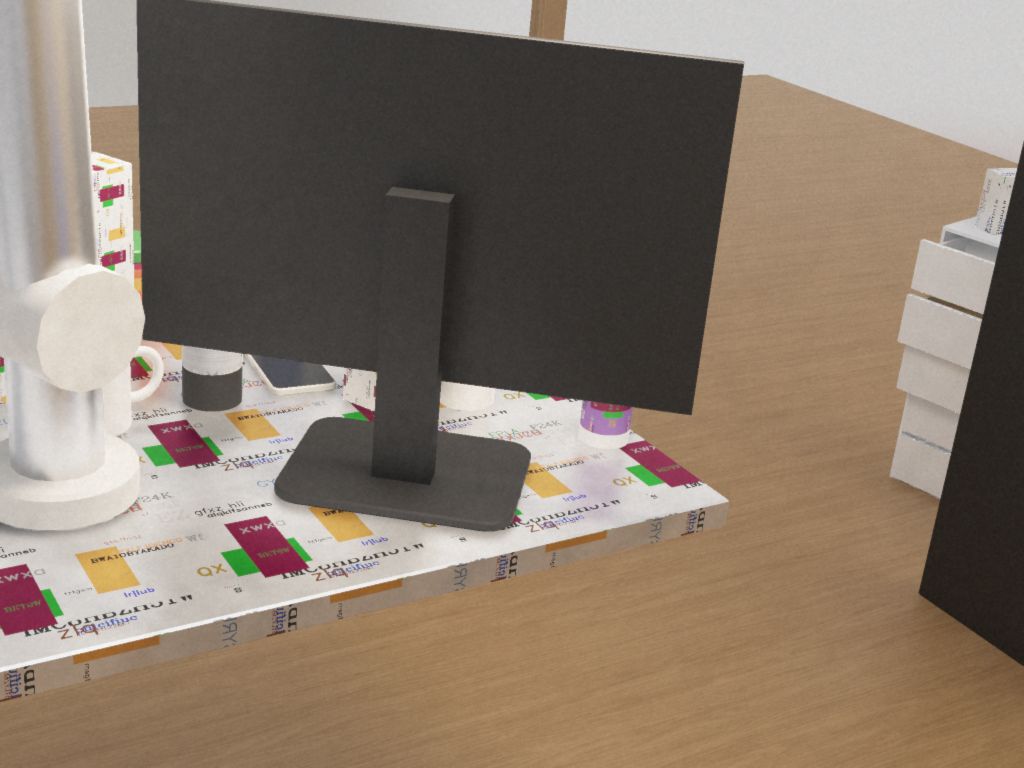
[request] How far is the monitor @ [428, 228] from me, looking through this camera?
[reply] I'd say 1.25m.
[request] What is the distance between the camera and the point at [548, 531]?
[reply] 1.31m.
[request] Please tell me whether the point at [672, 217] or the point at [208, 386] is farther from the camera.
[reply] The point at [208, 386], it's more distant.
